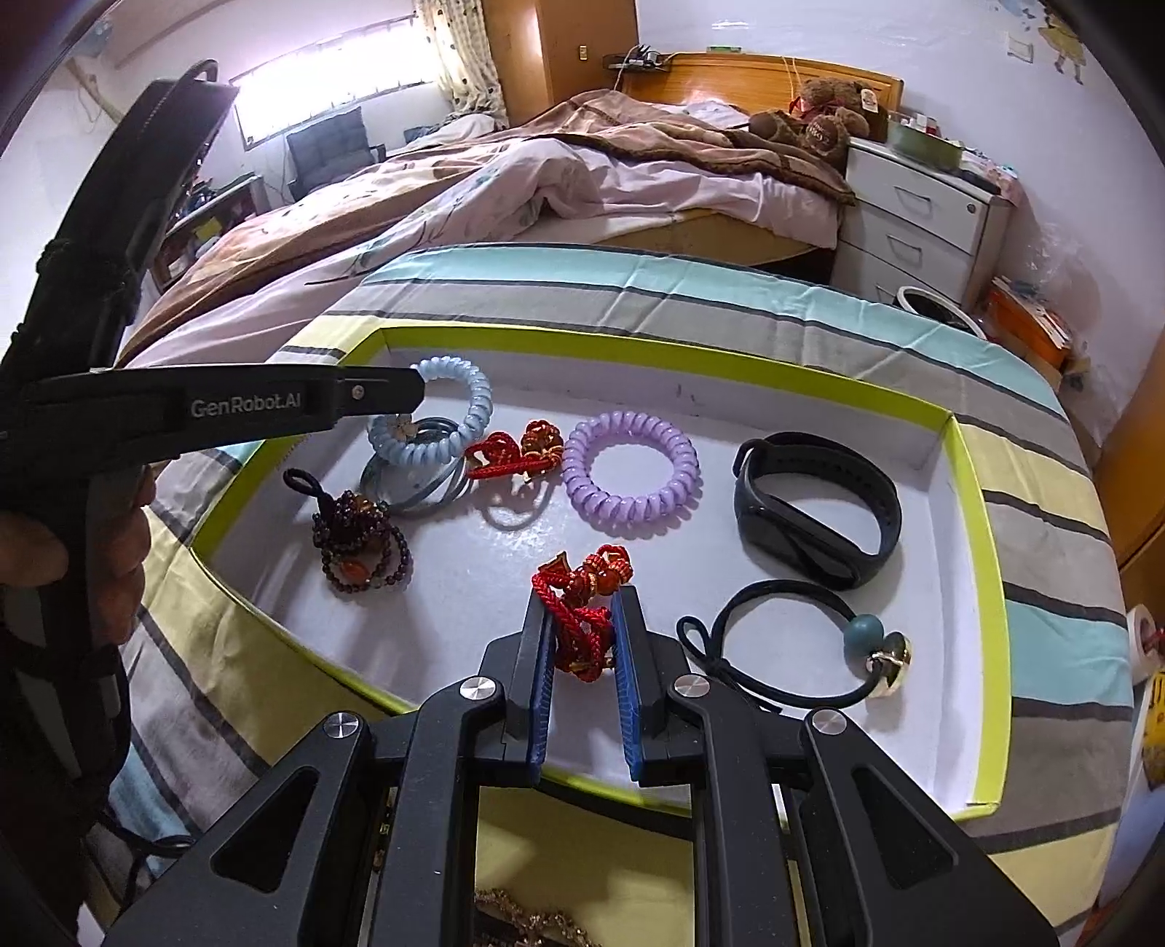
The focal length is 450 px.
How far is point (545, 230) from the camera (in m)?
0.676
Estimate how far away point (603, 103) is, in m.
1.416
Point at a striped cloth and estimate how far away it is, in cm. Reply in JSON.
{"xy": [224, 695], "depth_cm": 12.2}
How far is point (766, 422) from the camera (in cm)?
17.4
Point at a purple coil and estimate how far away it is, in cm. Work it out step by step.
Position in the image: (592, 501)
Edges: (561, 467), (698, 467)
Size in pixels = 698 - 561 = 137 px
Physical size ≈ 5.1 cm
Distance = focal length * physical size / size in pixels = 450 * 5.1 / 137 = 16.8 cm
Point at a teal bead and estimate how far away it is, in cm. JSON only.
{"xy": [863, 632], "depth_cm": 11.0}
